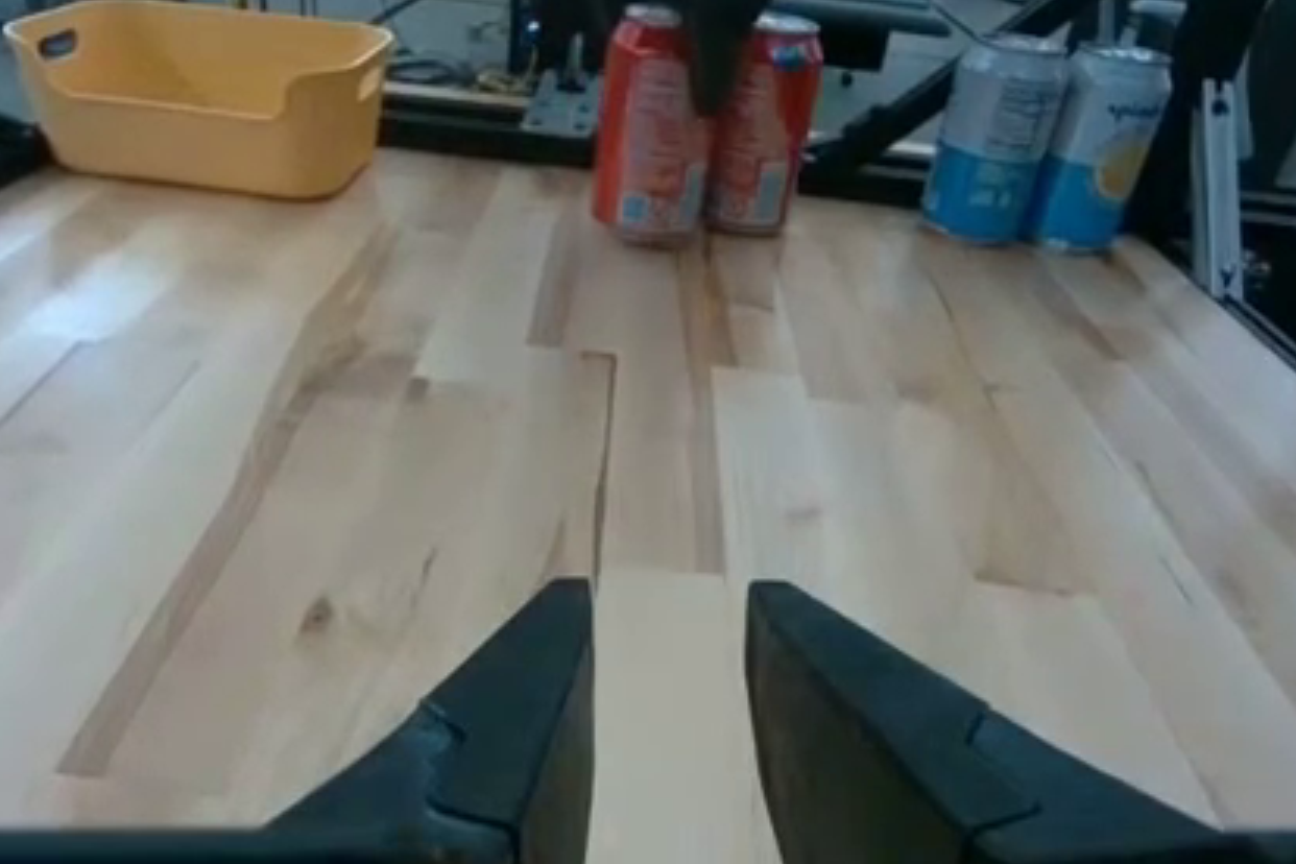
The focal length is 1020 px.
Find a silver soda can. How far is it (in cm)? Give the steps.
Position in the image: (1119, 92)
Endpoints: (1071, 251), (1131, 47)
Apparent span = √((1131 - 1071)² + (251 - 47)²) = 213 px
Actual span ≈ 12.7 cm
Depth = focal length · actual span / apparent span = 1020 · 12.7 / 213 = 60.8 cm
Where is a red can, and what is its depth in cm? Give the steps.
Position in the image: (765, 120)
Endpoints: (736, 230), (791, 18)
Apparent span = √((791 - 736)² + (230 - 18)²) = 219 px
Actual span ≈ 12.4 cm
Depth = focal length · actual span / apparent span = 1020 · 12.4 / 219 = 57.8 cm
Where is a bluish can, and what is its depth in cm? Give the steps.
Position in the image: (1006, 95)
Endpoints: (967, 240), (1023, 37)
Apparent span = √((1023 - 967)² + (240 - 37)²) = 211 px
Actual span ≈ 12.4 cm
Depth = focal length · actual span / apparent span = 1020 · 12.4 / 211 = 59.9 cm
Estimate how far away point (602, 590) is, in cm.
32.9
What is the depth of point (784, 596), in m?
0.102
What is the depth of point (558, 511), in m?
0.364
